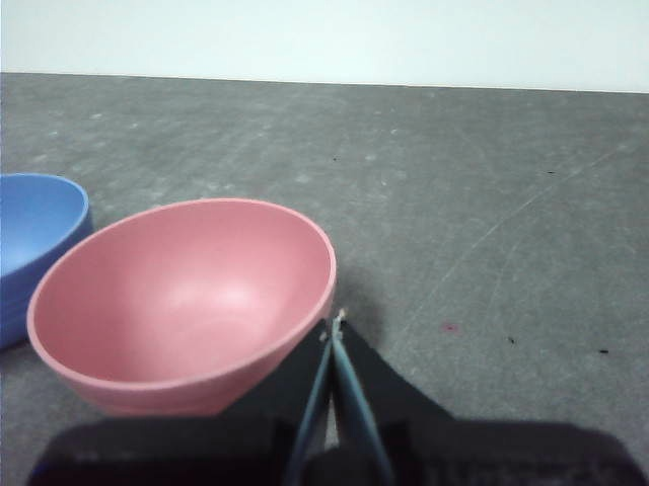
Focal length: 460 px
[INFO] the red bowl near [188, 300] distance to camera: 282 mm
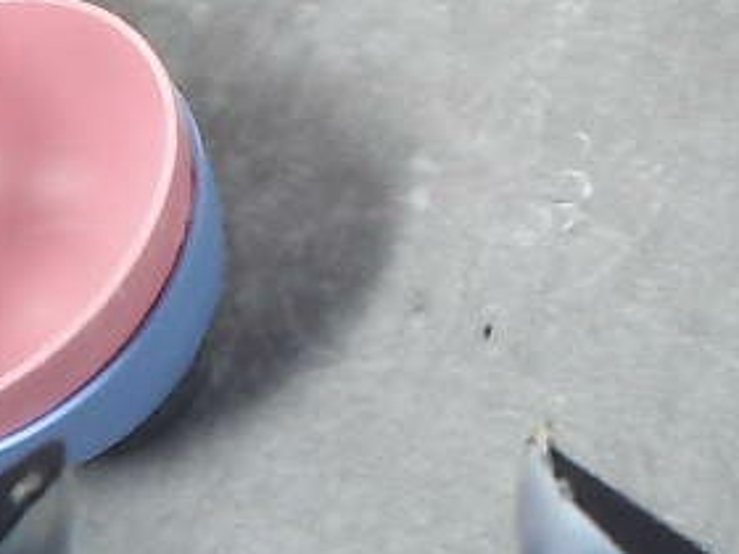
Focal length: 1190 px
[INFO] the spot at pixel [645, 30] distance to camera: 402 mm
